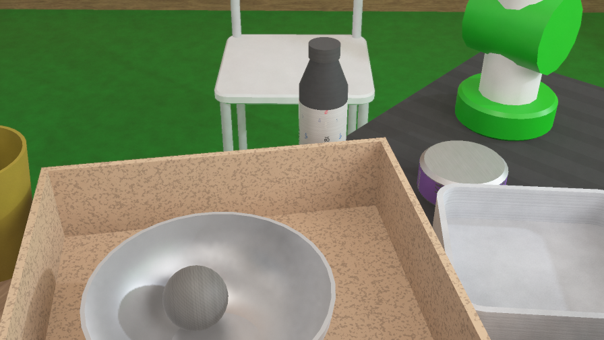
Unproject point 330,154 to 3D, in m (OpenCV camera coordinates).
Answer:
(0.026, -0.014, 0.605)

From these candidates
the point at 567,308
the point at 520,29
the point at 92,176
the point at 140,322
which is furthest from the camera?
the point at 520,29

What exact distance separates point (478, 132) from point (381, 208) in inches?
7.85

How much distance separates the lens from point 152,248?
20.56 inches

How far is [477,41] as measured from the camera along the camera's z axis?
733 mm

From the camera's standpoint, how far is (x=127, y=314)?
497mm

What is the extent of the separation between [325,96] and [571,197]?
24.1 centimetres

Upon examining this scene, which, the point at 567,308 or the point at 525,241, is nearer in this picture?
the point at 567,308

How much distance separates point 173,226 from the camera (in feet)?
1.728

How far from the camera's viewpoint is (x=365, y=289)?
553 mm

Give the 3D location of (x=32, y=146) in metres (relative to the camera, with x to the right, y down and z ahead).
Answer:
(-0.982, -0.085, 2.457)

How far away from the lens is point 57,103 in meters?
2.728

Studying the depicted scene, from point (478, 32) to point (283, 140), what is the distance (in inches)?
70.55

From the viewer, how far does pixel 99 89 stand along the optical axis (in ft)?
9.287

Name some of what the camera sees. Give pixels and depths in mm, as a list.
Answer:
- can [458,166]: 647 mm
- ball [195,298]: 481 mm
- bottle [323,94]: 629 mm

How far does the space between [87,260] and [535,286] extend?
0.378m

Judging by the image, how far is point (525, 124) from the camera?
73.6 cm

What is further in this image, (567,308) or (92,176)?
(92,176)
